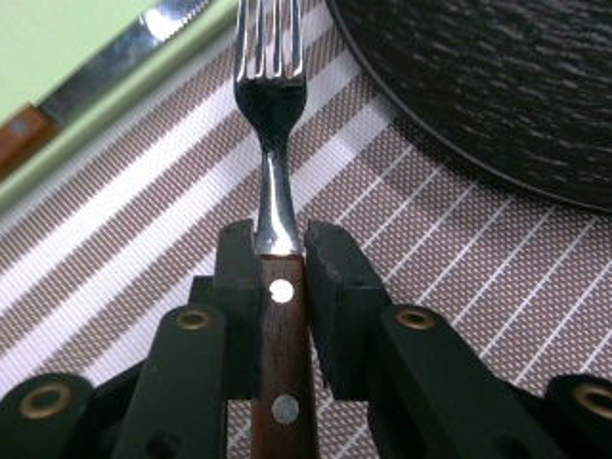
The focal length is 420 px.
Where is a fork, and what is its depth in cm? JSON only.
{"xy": [270, 87], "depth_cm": 11.6}
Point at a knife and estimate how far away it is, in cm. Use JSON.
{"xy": [18, 138], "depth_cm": 14.2}
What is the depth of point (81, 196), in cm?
15.0
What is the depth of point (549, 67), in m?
0.151
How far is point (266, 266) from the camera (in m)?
0.093
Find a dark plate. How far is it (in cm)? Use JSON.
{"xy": [519, 77], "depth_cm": 14.9}
